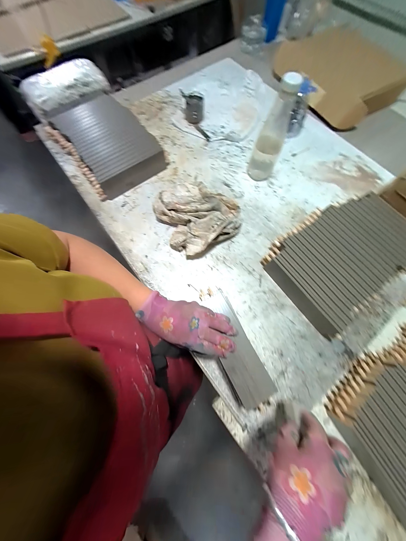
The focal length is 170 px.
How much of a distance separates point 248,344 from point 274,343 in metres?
0.11

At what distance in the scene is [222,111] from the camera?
2.202 ft

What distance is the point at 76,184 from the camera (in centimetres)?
55.3

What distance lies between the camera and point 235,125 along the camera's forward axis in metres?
0.65

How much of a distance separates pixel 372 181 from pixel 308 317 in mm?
493

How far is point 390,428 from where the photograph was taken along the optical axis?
320 mm

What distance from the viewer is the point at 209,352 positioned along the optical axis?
0.29m

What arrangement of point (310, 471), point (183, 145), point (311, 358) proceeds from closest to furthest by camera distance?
point (310, 471) < point (311, 358) < point (183, 145)

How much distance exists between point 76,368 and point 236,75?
3.285ft

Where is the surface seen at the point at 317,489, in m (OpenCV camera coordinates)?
(0.126, 0.240, 0.191)

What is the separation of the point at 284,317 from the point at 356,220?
30.9cm

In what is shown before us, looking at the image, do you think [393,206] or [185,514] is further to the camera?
[185,514]

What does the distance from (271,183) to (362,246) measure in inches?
11.93

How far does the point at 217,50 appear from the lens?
0.81 m

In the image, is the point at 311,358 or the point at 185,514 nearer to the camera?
the point at 311,358

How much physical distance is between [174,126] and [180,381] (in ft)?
2.71

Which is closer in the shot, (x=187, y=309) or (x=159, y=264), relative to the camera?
(x=187, y=309)

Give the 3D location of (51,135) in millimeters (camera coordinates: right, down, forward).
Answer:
(-505, -448, 580)

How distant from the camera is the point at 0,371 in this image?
12.2 centimetres

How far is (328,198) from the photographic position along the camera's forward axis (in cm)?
53.5

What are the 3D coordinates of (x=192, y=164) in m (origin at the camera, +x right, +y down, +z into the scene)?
(-0.036, -0.357, 0.588)

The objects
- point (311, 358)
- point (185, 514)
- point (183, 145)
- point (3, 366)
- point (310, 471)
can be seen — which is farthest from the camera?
point (185, 514)

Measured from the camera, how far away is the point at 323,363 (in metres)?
0.40
